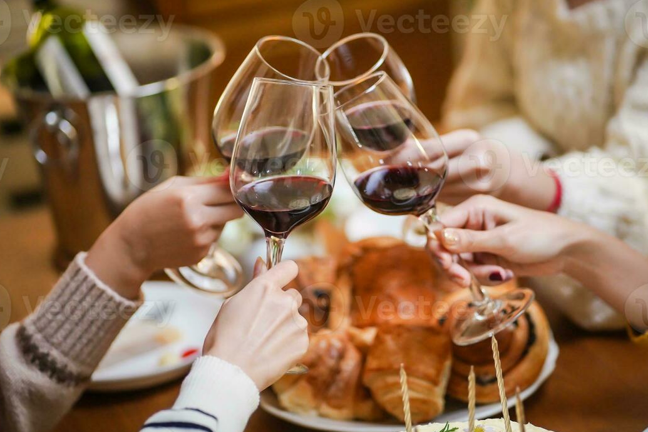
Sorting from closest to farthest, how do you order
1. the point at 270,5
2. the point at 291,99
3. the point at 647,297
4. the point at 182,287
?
1. the point at 291,99
2. the point at 647,297
3. the point at 182,287
4. the point at 270,5

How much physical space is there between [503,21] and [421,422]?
1.00m

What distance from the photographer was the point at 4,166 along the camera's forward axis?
94.3 inches

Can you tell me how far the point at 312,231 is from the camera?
4.58ft

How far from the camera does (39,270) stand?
1405 mm

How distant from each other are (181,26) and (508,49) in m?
1.28

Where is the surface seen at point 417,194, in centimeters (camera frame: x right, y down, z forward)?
(10, -2, 94)

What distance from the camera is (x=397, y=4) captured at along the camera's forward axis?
2.89 m

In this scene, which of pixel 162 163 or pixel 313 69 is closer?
pixel 313 69

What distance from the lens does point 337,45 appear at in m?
1.07

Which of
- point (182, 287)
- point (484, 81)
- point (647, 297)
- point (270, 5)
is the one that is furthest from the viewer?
point (270, 5)

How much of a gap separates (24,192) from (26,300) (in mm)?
1225

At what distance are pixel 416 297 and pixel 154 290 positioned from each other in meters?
0.42

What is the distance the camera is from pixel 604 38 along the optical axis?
4.64 feet

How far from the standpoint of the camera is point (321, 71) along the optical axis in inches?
42.1

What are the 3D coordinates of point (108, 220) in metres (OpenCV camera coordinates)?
(-0.34, 0.01, 1.40)

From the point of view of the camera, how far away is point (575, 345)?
1.07m

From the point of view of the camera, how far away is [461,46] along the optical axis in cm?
304

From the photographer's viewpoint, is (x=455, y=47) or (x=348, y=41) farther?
(x=455, y=47)

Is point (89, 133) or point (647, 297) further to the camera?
point (89, 133)

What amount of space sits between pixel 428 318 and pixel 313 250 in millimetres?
365

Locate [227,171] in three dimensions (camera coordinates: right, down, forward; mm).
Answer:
(-110, -51, 990)

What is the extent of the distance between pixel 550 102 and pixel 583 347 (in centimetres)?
60
